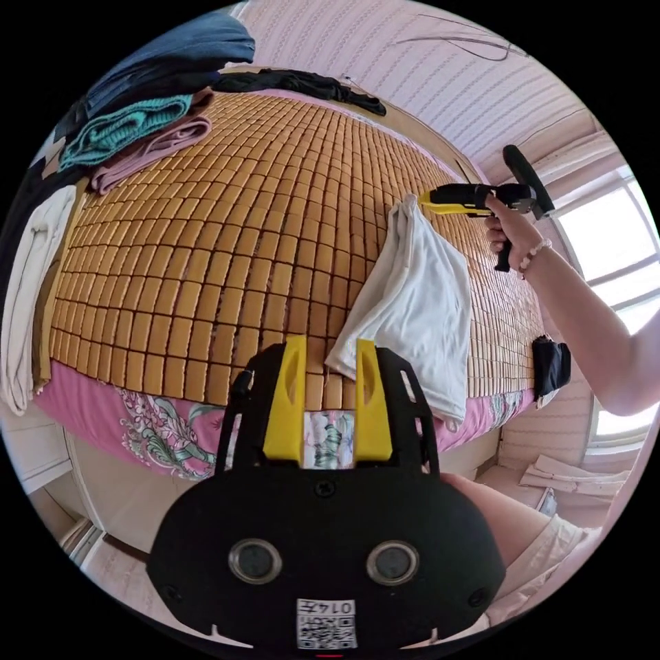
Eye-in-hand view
Query: In terms of depth, which comes first from the camera: point (426, 379) or point (308, 247)?
Result: Point (308, 247)
Query: In terms of depth, which comes first from the camera: point (488, 437) or point (240, 319)?
Result: Point (240, 319)
Query: In terms of depth, which comes first from the camera: point (364, 168) or point (237, 306)?
Result: Point (237, 306)
Query: Camera distance of point (225, 193)?
Result: Approximately 18.3 cm
Query: Any idea how far point (488, 437) is from point (240, 319)?
Result: Approximately 177.0 cm
